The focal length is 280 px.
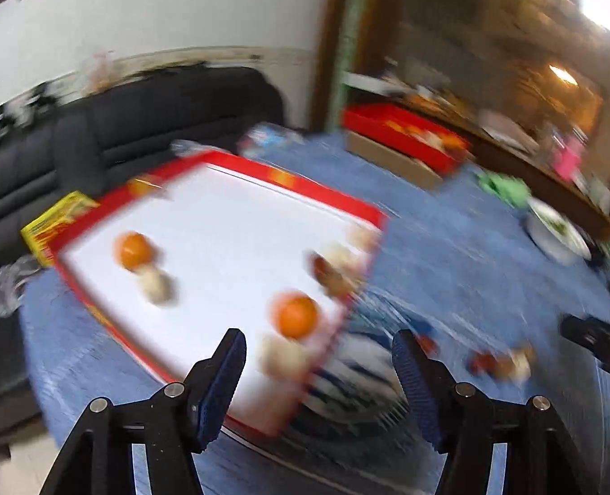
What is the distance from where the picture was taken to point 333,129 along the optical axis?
1470 mm

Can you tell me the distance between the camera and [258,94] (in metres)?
1.146

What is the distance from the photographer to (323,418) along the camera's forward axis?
152 millimetres

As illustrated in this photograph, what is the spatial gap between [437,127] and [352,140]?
0.263 metres

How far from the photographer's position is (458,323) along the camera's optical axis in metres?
0.224

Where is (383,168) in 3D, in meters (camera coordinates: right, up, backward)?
(0.145, 0.148, -0.488)

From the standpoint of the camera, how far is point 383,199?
38.5cm

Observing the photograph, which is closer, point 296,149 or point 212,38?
point 296,149

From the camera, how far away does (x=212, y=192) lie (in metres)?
0.328

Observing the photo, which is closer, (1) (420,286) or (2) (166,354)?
(2) (166,354)

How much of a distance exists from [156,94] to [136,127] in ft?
0.513

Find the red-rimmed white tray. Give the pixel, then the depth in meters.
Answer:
[268, 179], 0.353 meters

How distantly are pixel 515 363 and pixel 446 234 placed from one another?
0.684ft

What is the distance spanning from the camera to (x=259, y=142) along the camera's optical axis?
97.5 centimetres

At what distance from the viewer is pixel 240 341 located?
0.341 feet

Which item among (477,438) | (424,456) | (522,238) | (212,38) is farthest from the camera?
(212,38)

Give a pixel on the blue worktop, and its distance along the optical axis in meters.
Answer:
[448, 260], 0.299 meters

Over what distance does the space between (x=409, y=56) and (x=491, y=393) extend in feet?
4.570

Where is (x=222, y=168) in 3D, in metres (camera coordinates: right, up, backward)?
(-0.119, 0.113, -0.373)
